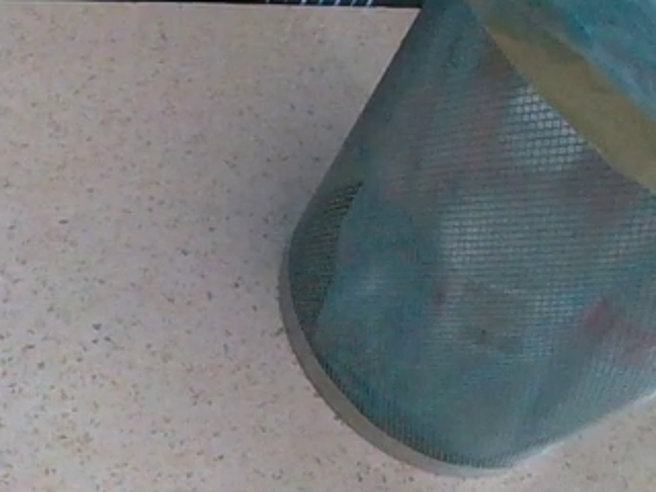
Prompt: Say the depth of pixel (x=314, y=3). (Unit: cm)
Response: 69.7

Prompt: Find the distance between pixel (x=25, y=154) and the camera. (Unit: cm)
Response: 46.6

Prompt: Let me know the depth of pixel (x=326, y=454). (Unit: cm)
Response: 43.7

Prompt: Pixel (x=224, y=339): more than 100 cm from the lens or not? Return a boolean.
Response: False

